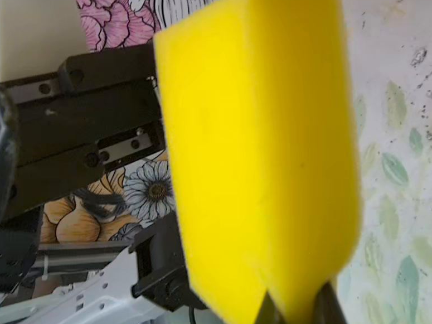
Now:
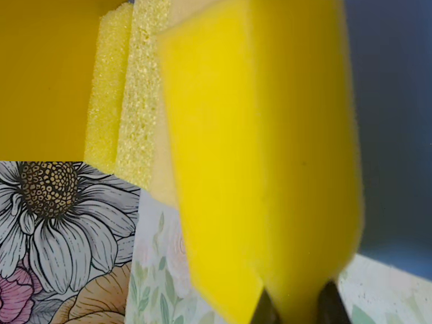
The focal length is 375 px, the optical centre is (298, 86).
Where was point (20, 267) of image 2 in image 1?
[146, 6]
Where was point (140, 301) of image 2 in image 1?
hidden
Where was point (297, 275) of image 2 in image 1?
moved
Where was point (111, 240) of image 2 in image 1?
hidden
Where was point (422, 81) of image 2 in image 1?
out of view
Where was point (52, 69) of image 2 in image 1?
out of view
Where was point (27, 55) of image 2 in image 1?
out of view
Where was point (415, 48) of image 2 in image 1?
out of view
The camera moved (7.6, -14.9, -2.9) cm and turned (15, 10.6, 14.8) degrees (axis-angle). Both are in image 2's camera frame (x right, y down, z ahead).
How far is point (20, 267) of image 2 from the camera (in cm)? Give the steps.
In image 1: (146, 6)
Lens distortion: small, but non-square pixels can throw off triangulation
Depth by eye ≈ 57.7 cm
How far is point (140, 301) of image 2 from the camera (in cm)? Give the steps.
In image 1: hidden, so can't triangulate
Depth by eye ≈ 58.7 cm
